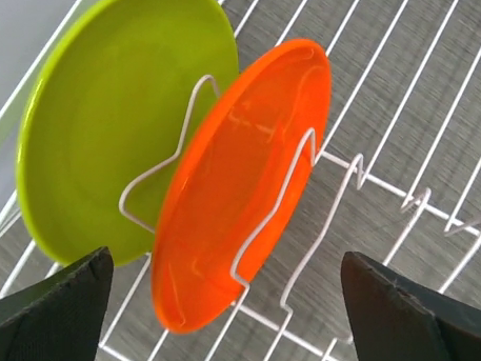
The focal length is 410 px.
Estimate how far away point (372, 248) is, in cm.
27.1
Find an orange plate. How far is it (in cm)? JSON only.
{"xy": [239, 186], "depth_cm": 19.9}
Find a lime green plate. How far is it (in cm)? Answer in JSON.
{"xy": [113, 113], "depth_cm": 18.6}
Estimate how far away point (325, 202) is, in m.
0.28
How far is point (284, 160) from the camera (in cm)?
21.5
